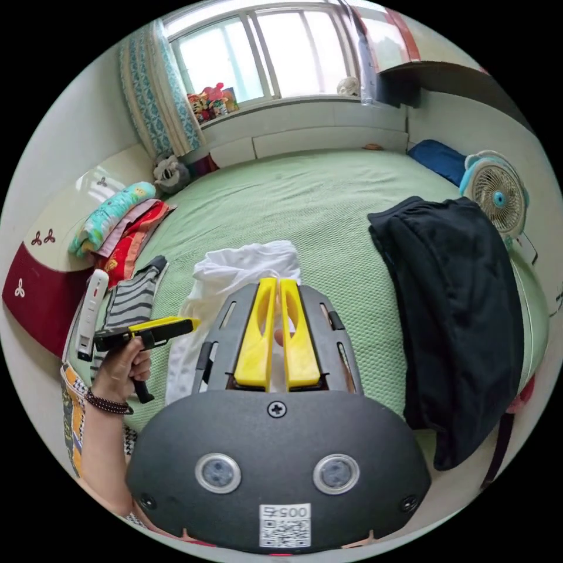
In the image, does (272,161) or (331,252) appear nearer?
(331,252)

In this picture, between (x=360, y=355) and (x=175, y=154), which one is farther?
(x=175, y=154)

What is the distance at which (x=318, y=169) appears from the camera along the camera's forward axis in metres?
0.744

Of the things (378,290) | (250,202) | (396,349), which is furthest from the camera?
(250,202)

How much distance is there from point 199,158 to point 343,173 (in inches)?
50.69

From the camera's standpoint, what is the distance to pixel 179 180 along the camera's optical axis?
1.027m

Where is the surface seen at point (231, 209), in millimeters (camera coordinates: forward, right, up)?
(601, -208, 306)

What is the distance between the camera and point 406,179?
0.555m

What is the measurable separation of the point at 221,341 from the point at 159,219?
1006 mm

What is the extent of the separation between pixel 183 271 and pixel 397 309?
52.9 centimetres

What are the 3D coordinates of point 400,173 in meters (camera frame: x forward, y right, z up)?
(0.599, 0.602, 0.572)

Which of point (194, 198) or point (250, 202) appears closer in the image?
point (250, 202)

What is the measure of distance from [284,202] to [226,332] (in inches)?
22.62

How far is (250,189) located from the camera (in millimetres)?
710

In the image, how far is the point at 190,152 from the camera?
104.1 cm

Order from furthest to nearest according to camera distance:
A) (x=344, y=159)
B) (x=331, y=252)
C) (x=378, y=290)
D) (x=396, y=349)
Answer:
(x=344, y=159) > (x=331, y=252) > (x=378, y=290) > (x=396, y=349)

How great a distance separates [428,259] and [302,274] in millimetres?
233

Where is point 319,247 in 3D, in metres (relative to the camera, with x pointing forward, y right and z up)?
(0.377, 0.087, 0.089)

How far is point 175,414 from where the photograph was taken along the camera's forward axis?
0.127 ft

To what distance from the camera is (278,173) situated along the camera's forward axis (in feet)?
2.652

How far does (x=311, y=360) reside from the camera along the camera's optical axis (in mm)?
66

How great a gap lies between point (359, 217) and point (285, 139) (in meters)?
1.176

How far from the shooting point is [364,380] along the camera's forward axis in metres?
0.205
